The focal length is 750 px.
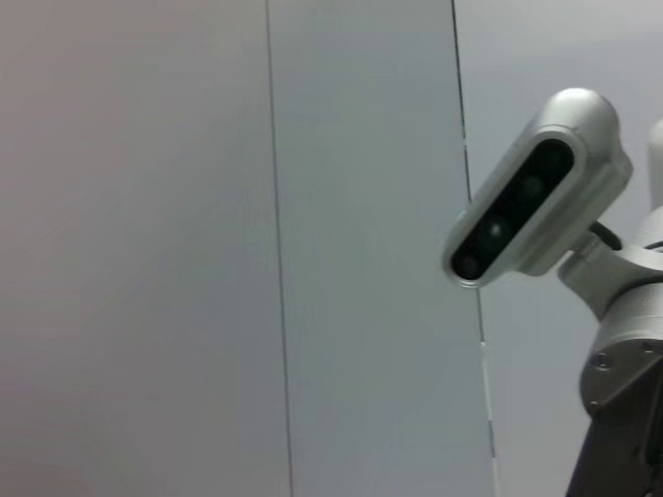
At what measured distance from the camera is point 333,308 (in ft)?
2.28

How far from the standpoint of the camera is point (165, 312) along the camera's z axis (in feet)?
1.72

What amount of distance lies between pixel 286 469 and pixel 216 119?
290 mm

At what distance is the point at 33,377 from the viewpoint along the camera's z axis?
17.17 inches

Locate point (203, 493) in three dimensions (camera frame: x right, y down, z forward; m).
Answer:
(-0.092, 0.175, 0.533)

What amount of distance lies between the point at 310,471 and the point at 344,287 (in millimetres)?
174

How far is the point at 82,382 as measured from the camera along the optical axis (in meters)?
0.46

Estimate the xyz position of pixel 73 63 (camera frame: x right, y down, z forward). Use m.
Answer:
(-0.168, -0.121, 0.487)

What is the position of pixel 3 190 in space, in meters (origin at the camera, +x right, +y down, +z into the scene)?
(-0.192, -0.034, 0.435)

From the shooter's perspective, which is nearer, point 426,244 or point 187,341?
point 187,341

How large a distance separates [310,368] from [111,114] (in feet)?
0.92

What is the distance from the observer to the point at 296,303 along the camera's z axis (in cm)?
65.0

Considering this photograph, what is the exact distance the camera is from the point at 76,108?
1.591 ft

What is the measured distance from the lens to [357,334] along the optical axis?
0.72 meters

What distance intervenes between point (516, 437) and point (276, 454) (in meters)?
0.43

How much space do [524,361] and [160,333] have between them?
55.9 centimetres

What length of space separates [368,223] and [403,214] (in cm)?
7.3

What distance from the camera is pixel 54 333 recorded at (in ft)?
1.48

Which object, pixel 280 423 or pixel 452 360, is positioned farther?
pixel 452 360

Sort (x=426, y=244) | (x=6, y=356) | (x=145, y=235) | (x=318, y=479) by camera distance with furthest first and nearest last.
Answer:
(x=426, y=244)
(x=318, y=479)
(x=145, y=235)
(x=6, y=356)

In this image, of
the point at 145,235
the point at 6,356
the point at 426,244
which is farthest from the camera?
the point at 426,244

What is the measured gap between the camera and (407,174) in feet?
2.76

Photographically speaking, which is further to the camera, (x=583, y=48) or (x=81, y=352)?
(x=583, y=48)
